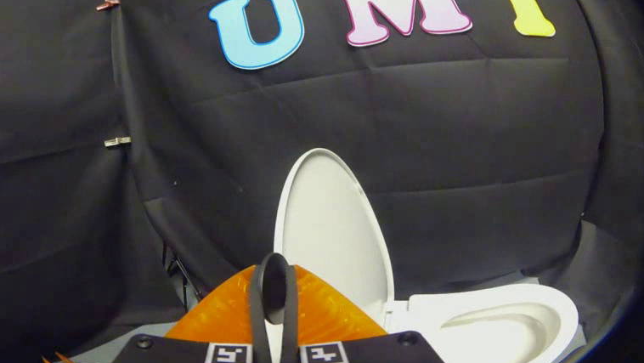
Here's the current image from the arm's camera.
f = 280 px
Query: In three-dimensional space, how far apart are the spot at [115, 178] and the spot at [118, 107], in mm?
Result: 335 millimetres.
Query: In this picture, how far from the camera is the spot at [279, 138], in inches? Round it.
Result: 32 inches.
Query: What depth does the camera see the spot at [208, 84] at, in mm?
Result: 803 millimetres.
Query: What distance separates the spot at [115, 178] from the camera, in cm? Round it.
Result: 90 centimetres.
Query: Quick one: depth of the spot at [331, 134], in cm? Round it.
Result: 78 centimetres.
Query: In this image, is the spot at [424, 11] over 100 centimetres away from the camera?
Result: No.
